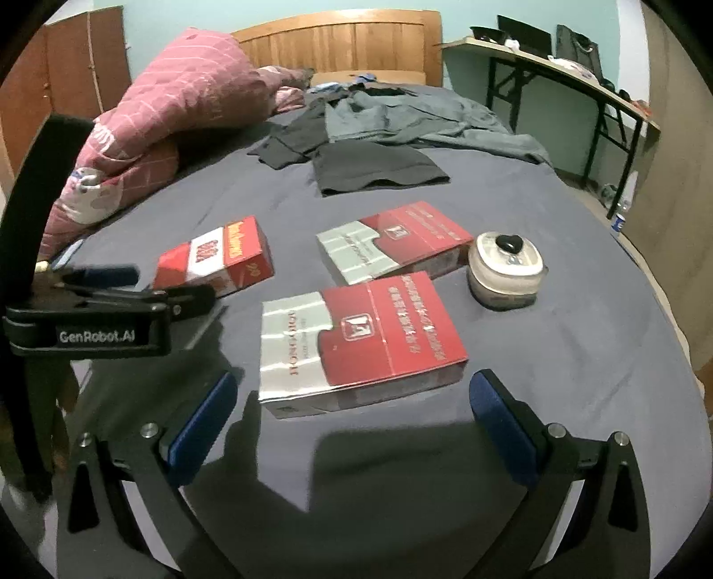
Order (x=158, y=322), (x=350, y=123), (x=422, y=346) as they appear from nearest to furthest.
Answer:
(x=158, y=322)
(x=422, y=346)
(x=350, y=123)

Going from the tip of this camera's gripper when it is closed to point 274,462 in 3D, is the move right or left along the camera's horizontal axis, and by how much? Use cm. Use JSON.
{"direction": "left", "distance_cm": 3.6}

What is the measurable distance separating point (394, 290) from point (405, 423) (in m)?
0.064

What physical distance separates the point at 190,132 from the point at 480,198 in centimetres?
52.3

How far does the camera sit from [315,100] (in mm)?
452

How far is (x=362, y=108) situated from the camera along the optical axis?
0.365 meters

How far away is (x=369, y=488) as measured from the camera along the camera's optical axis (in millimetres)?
91

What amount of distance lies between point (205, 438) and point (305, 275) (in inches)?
5.02

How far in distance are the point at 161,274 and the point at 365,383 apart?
0.538ft

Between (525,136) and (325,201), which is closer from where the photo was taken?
(325,201)

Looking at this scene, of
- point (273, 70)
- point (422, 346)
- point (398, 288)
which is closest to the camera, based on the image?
point (422, 346)

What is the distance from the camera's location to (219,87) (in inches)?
12.96

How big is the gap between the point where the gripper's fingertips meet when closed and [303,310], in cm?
3.8

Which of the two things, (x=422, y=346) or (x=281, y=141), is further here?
(x=281, y=141)

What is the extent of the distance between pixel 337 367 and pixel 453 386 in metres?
0.057

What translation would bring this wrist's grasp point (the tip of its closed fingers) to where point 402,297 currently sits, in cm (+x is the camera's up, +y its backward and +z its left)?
(3.5, -0.2, -2.3)

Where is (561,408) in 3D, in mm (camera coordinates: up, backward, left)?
(-57, -100, -105)

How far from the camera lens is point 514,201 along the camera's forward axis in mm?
238

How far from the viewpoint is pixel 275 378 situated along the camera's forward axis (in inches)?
4.20

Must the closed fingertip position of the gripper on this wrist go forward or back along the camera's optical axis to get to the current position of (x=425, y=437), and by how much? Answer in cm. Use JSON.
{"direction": "back", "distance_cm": 2.5}

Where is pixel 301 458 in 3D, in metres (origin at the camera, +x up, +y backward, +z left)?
(-0.072, -0.103, 0.023)

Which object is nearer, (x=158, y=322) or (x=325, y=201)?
(x=158, y=322)

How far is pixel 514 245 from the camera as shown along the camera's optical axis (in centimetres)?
13.8

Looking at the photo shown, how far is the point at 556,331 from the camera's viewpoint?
131mm

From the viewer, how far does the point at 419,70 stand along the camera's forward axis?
106.6 cm

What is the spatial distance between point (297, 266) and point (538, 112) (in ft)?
5.826

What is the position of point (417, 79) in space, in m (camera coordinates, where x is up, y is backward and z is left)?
(1.130, -1.092, -0.341)
